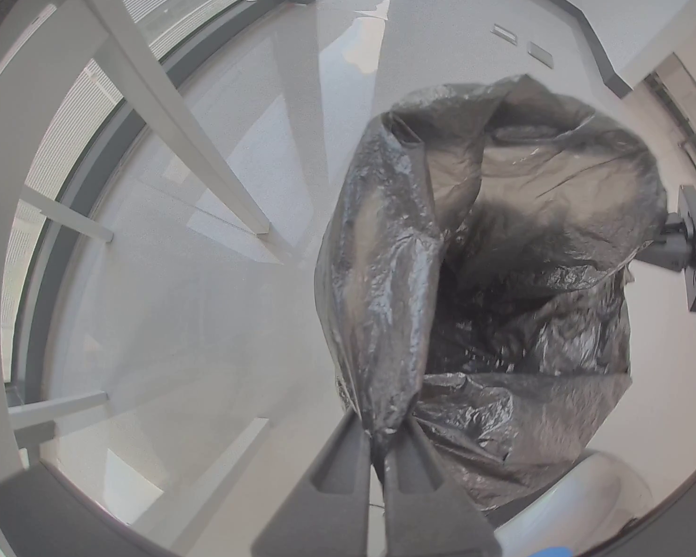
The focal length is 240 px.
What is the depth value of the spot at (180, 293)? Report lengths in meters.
0.390m

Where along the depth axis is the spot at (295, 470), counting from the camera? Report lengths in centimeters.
34.9cm

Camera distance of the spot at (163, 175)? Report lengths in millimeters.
424mm

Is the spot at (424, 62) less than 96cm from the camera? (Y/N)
Y

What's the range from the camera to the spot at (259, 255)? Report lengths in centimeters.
40.5cm

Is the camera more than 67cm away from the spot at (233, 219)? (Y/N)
N

